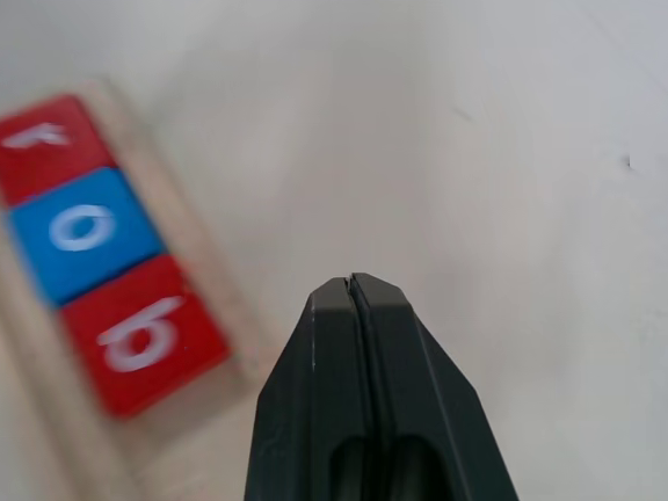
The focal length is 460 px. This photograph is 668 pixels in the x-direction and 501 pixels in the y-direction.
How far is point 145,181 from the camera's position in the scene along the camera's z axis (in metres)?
0.142

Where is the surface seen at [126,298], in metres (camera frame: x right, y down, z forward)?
(-0.054, 0.013, 0.118)

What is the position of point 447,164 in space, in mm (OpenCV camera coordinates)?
(38, -29, 157)

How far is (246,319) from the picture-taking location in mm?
123

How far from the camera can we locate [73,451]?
0.109 meters

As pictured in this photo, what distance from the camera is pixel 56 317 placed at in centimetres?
12.0

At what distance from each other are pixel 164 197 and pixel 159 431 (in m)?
0.068

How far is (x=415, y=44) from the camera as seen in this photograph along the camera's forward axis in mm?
180

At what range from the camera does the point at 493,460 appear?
6.0 centimetres

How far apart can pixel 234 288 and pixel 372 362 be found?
69 mm

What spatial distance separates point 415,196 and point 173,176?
7.8cm

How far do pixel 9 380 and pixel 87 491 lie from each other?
35 mm

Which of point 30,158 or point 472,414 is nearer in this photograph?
point 472,414

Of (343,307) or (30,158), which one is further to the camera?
(30,158)

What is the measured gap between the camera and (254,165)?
0.492ft

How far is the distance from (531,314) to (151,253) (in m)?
0.111

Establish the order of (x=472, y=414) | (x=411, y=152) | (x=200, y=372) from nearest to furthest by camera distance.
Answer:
(x=472, y=414) → (x=200, y=372) → (x=411, y=152)

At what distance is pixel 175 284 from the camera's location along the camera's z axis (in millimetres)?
121

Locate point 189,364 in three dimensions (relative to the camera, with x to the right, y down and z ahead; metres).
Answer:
(-0.036, 0.028, 0.112)

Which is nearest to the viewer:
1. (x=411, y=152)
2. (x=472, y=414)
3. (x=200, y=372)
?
(x=472, y=414)

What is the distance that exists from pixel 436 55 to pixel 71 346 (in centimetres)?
16.0

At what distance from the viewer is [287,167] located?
0.151 metres
